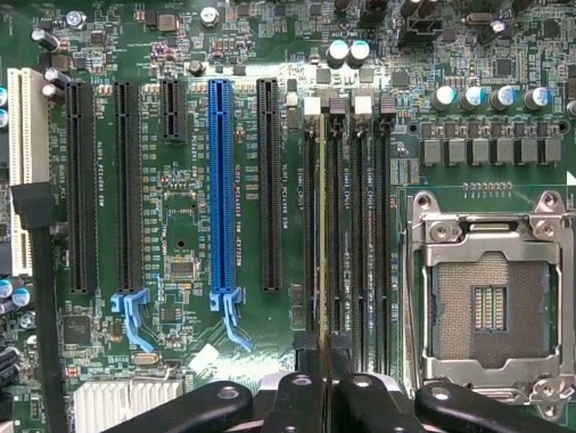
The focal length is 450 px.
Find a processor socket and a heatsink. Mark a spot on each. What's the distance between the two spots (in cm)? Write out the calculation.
Processor socket: pixel (492, 274), depth ≈ 19.5 cm
Heatsink: pixel (105, 405), depth ≈ 18.9 cm
Offset in the image plane ≈ 17.6 cm
Depth offset = 19.5 − 18.9 = 0.6 cm
Total distance = √(offset in the image plane² + depth offset²) = √(17.6² + 0.6²) = 17.6 cm
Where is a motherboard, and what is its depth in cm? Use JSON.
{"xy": [271, 168], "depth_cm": 19.2}
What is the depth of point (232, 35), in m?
0.196
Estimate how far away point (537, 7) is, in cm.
19.6
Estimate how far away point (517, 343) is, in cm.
19.5
